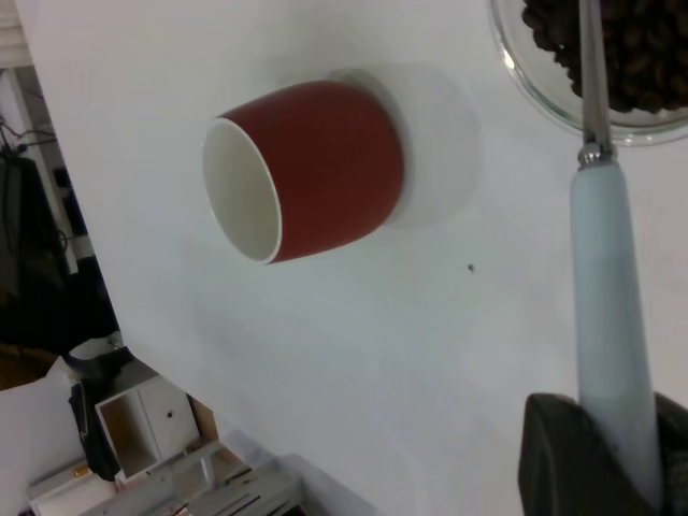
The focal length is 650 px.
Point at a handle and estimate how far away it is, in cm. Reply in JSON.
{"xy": [615, 386], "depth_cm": 10.9}
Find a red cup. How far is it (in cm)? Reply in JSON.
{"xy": [304, 163], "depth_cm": 32.3}
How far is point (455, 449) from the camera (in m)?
0.43
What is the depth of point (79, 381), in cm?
320.8
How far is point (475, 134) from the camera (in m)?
0.32
